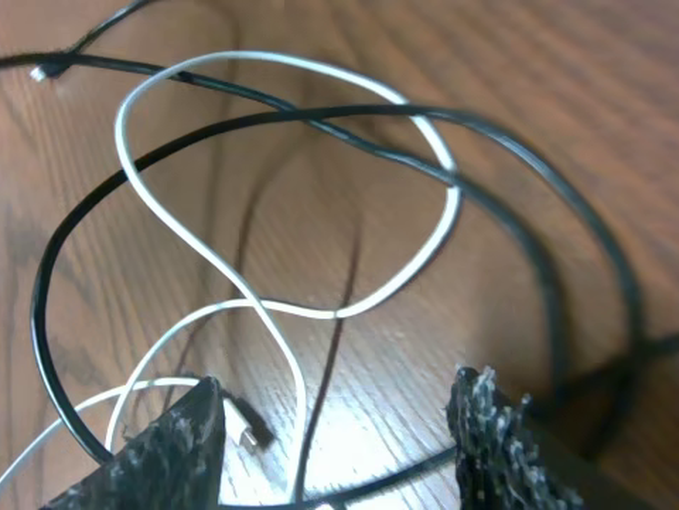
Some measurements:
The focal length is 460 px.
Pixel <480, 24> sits 20.1 cm from the camera.
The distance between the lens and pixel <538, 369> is 15.0 cm.
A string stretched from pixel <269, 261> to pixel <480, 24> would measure 13.9 cm.
